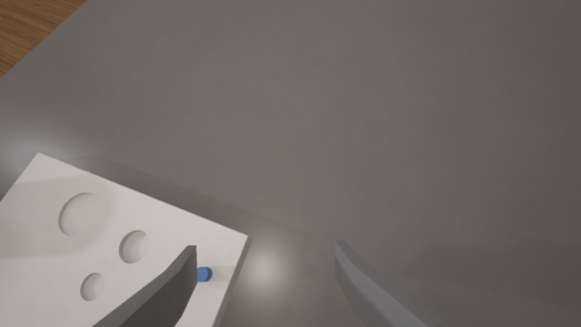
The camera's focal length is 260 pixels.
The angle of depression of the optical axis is 68 deg.
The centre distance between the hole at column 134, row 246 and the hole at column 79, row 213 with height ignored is 5.6 cm.
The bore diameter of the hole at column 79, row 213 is 3.3 cm.
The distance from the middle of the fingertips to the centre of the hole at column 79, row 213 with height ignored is 15.3 cm.
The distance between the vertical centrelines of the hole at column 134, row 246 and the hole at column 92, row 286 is 3.5 cm.
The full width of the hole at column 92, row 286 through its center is 1.7 cm.
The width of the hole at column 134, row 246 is 2.3 cm.
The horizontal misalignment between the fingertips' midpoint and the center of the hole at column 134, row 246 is 9.9 cm.
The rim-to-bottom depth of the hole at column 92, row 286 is 0.3 cm.
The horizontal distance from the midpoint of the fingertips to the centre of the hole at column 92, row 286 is 12.3 cm.
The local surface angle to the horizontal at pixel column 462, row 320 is 0 deg.
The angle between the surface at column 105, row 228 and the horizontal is 0 deg.
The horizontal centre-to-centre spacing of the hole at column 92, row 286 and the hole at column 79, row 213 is 5.6 cm.
